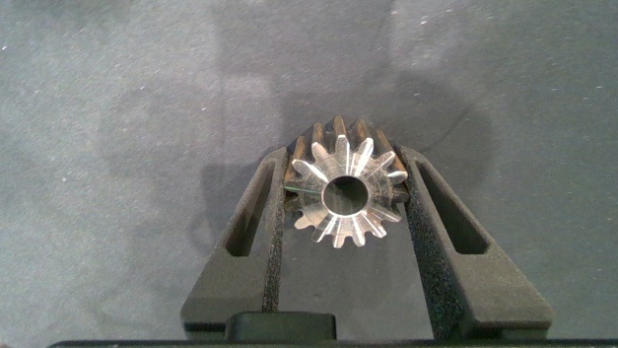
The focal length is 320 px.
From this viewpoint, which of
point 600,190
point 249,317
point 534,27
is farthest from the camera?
point 600,190

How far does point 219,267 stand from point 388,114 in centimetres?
8.1

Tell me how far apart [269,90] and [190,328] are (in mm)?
83

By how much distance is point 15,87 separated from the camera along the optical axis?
0.12 m

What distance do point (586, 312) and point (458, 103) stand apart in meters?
0.13

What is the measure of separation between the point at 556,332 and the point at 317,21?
0.19m

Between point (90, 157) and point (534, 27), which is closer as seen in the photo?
point (534, 27)

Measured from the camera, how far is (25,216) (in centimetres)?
14.6

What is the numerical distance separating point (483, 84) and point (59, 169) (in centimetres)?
17.3

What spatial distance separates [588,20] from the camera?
0.343ft

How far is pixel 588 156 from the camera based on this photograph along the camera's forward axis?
123 millimetres

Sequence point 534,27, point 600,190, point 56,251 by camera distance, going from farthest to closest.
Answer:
point 56,251
point 600,190
point 534,27

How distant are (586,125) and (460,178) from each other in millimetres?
49

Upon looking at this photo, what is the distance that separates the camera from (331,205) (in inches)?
4.18

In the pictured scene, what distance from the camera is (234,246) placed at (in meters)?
0.08

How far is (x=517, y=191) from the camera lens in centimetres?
13.0

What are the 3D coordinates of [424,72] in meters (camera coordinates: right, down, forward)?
(0.041, -0.036, 0.113)

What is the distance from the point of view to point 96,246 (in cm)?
15.1

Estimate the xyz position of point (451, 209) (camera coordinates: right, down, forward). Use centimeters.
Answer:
(4.1, 1.0, 9.1)

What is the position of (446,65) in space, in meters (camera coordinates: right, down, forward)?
(0.048, -0.038, 0.112)

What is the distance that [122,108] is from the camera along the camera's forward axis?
12.4 centimetres

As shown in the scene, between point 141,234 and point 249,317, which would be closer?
point 249,317

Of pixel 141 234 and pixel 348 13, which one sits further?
pixel 141 234
